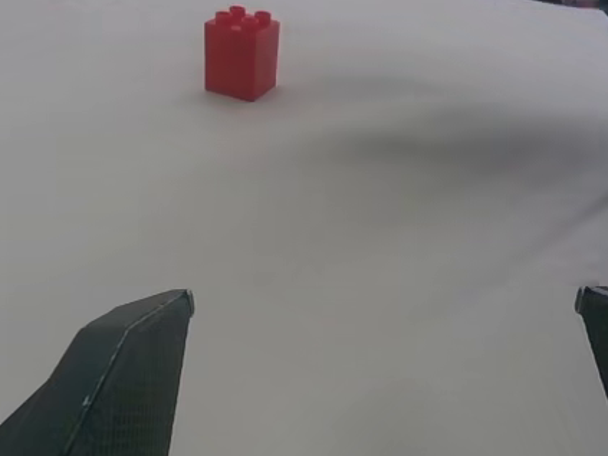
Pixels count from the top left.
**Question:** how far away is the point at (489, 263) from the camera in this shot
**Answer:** 21.0 cm

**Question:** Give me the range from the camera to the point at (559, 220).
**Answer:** 24.4 cm

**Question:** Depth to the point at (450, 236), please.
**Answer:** 22.3 cm

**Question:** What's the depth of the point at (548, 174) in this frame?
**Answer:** 28.0 cm

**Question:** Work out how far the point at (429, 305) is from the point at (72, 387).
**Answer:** 14.0 cm

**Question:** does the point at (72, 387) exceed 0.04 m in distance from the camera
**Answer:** Yes

